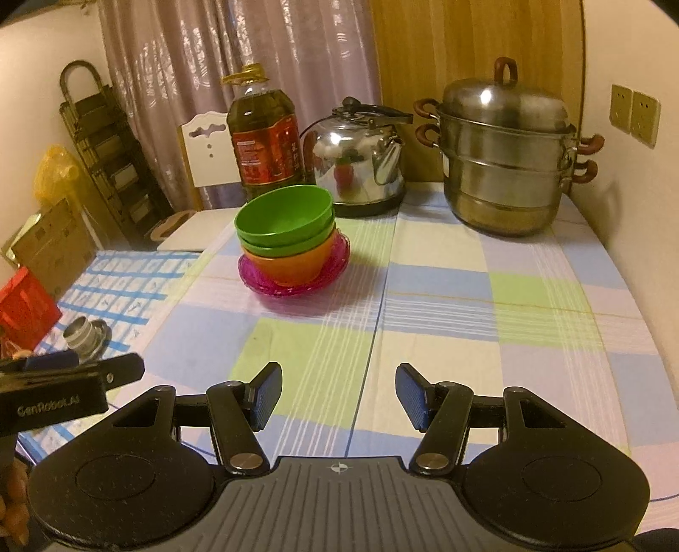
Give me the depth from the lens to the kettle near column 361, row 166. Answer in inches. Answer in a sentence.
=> In this image, the depth of the kettle near column 361, row 166 is roughly 24.1 inches.
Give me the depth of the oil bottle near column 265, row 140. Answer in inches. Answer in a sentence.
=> In this image, the depth of the oil bottle near column 265, row 140 is roughly 24.4 inches.
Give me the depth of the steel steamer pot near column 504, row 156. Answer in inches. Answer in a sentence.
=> In this image, the depth of the steel steamer pot near column 504, row 156 is roughly 17.6 inches.
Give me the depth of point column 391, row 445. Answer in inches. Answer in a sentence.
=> In this image, the depth of point column 391, row 445 is roughly 12.3 inches.
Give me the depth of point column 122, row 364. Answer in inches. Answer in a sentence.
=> In this image, the depth of point column 122, row 364 is roughly 7.3 inches.
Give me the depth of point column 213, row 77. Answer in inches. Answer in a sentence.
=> In this image, the depth of point column 213, row 77 is roughly 56.2 inches.
